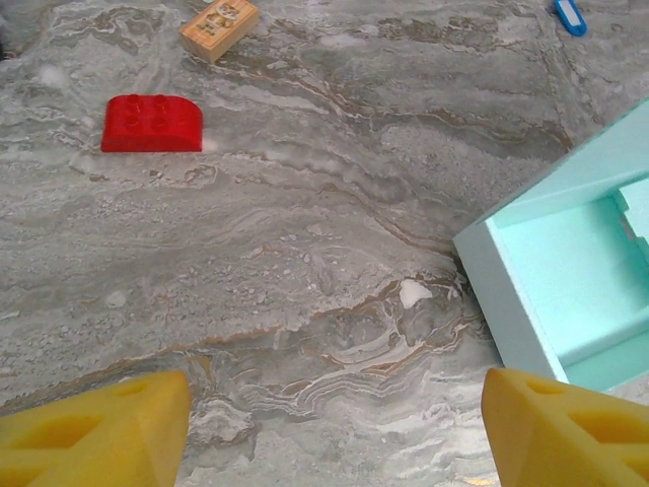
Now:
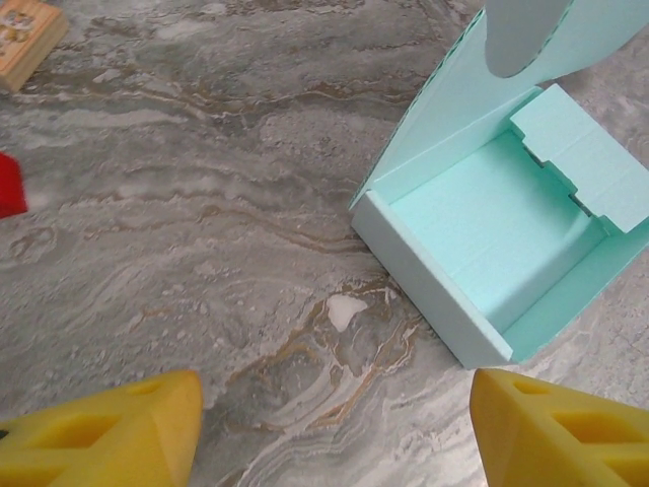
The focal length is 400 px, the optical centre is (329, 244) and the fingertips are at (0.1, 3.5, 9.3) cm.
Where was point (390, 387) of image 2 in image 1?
[434, 363]
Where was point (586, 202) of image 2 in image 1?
out of view
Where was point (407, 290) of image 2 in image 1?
[479, 297]
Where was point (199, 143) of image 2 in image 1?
[332, 133]
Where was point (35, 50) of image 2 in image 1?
[233, 35]
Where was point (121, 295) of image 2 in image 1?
[250, 230]
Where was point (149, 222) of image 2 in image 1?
[283, 183]
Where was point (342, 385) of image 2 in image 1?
[396, 348]
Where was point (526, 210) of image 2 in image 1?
[613, 274]
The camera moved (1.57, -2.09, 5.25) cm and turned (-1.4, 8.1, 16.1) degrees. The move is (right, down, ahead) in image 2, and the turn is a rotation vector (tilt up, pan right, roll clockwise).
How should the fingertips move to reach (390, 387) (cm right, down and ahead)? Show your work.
In image 1: (434, 363)
Lens distortion: small
Corrected for the turn = (434, 363) rotated by (1.4, -8.1, -16.1) degrees = (402, 324)
Parallax in y = 324 - 387 = -63 px
Pixels from centre = 324 - 244 = 80 px
Depth = (focal length * move down - pixels from centre * move ahead) / parallax = (400 * (-2.09) - 80 * 5.25) / (-63) = (-836 - 420) / (-63) = -1256 / (-63) = 19.9 cm
Right of the camera = (x - centre x) * depth / focal length = (390 - 329) * 19.9 / 400 = 3.0 cm
Down from the camera = (y - centre y) * depth / focal length = (387 - 244) * 19.9 / 400 = 7.1 cm
From the fingertips = (right, down, depth) - fingertips = (3.0, 7.1, 19.9) - (0.1, 3.5, 9.3) = (2.9, 3.6, 10.6) cm
Would the fingertips close on that exact spot? no
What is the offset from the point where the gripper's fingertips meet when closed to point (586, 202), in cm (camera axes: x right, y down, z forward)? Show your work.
In image 1: out of view, so can't triangulate
Depth by eye: about 23.4 cm
Right of the camera: about 15.3 cm
Down from the camera: about -2.5 cm
From the fingertips = (right, down, depth) - fingertips = (15.3, -2.5, 23.4) - (0.1, 3.5, 9.3) = (15.2, -6.0, 14.1) cm
Would the fingertips close on that exact spot? no
